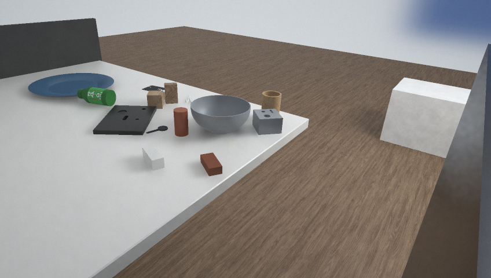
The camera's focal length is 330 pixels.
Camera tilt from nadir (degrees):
63 deg
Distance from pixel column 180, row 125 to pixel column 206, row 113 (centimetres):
12 cm
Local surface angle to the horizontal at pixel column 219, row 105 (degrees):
67 deg
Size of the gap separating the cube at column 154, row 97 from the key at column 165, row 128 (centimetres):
13 cm
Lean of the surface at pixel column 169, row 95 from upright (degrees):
0 deg
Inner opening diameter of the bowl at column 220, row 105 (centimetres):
15 cm
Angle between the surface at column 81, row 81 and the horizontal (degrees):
2 deg
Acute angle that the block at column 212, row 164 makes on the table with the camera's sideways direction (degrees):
67 deg
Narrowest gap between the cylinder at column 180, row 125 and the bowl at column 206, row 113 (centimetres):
1 cm
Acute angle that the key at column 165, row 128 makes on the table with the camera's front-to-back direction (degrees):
57 deg
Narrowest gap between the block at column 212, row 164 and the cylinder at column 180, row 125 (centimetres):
13 cm
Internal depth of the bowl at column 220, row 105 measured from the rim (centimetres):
6 cm
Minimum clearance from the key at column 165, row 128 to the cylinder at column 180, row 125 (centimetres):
3 cm
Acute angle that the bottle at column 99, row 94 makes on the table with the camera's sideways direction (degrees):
16 deg
